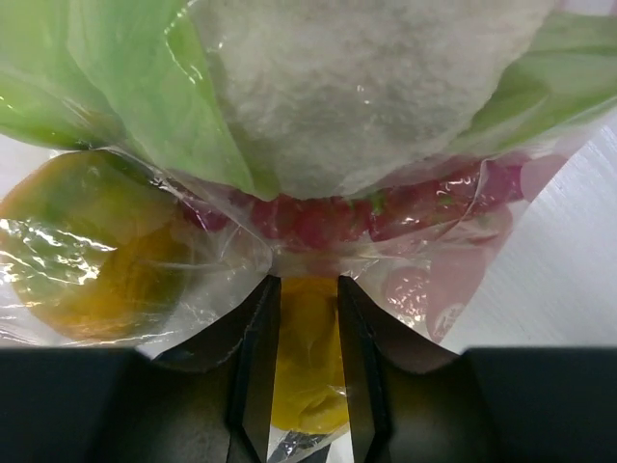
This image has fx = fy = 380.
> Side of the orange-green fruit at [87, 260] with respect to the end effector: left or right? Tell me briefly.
Left, as far as I can tell.
